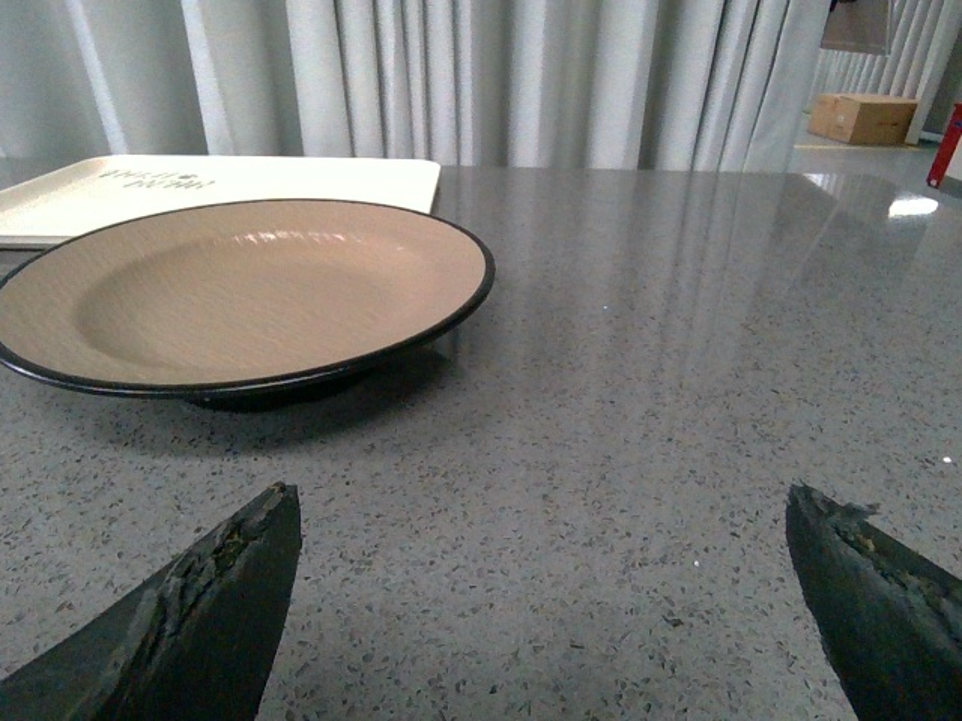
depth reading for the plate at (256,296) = 32 cm
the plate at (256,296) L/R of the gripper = left
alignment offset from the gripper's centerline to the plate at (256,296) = 13 cm left and 6 cm down
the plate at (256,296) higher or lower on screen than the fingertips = higher
